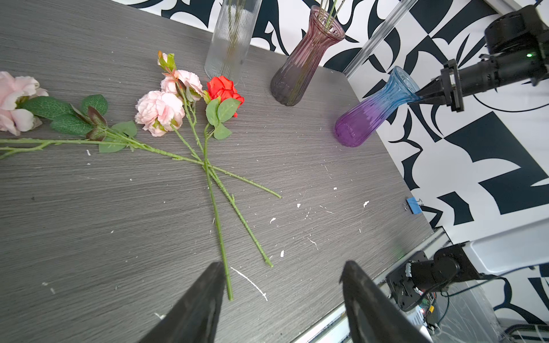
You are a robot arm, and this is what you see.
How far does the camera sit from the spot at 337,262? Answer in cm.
Roughly 41.2 cm.
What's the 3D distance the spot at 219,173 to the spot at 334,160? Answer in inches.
Around 13.5 in.
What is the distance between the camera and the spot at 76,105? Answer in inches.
Roughly 12.0 in.
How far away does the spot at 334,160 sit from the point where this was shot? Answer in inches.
22.5 in.
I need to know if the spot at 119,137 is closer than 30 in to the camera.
yes
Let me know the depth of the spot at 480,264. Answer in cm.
Roughly 36.9 cm from the viewpoint.
